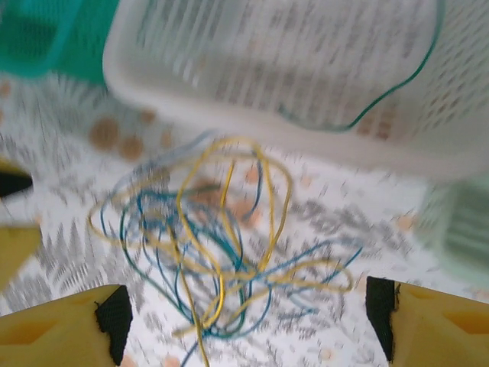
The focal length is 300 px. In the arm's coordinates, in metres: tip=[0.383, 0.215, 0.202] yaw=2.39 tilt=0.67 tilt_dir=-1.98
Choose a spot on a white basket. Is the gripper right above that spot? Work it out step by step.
White basket: pixel (283, 73)
Spot straight below the gripper: (299, 259)
Gap right in the picture ~ -0.007 m
Gap up in the picture ~ 0.176 m
Picture right, in the arm's axes = (cos(yaw), sin(yaw)) = (cos(2.39), sin(2.39)) = (-0.731, 0.683)
Picture up, in the arm's axes = (-sin(yaw), cos(yaw)) = (-0.683, -0.731)
Move = gap right * picture right + gap up * picture up = -0.007 * (-0.731, 0.683) + 0.176 * (-0.683, -0.731) = (-0.115, -0.133) m
Target = tip + move = (0.383, 0.215) + (-0.115, -0.133) = (0.268, 0.082) m
Distance to move = sqrt((-0.115)**2 + (-0.133)**2) = 0.176 m
Lined up (within 0.02 m)? 0.176 >= 0.02, so no
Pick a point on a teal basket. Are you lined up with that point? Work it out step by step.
Teal basket: pixel (46, 34)
Spot straight below the gripper: (299, 259)
Gap right in the picture ~ -0.301 m
Gap up in the picture ~ 0.273 m
Picture right, in the arm's axes = (cos(yaw), sin(yaw)) = (cos(2.39), sin(2.39)) = (-0.731, 0.683)
Picture up, in the arm's axes = (-sin(yaw), cos(yaw)) = (-0.683, -0.731)
Move = gap right * picture right + gap up * picture up = -0.301 * (-0.731, 0.683) + 0.273 * (-0.683, -0.731) = (0.034, -0.405) m
Target = tip + move = (0.383, 0.215) + (0.034, -0.405) = (0.417, -0.190) m
Distance to move = sqrt(0.034**2 + (-0.405)**2) = 0.406 m
Lined up (within 0.02 m)? 0.406 >= 0.02, so no
